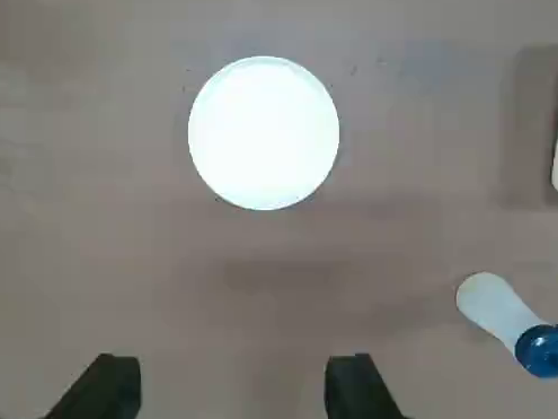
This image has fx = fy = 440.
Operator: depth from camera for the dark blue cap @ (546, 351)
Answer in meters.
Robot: approximately 0.438 meters
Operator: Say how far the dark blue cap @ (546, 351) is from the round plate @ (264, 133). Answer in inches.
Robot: approximately 15.3 inches
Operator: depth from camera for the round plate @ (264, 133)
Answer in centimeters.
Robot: approximately 55.0 centimeters
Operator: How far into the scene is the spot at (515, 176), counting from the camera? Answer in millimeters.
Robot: approximately 566 millimeters
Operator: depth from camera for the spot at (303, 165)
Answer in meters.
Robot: approximately 0.550 meters
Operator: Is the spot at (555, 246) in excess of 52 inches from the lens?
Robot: no
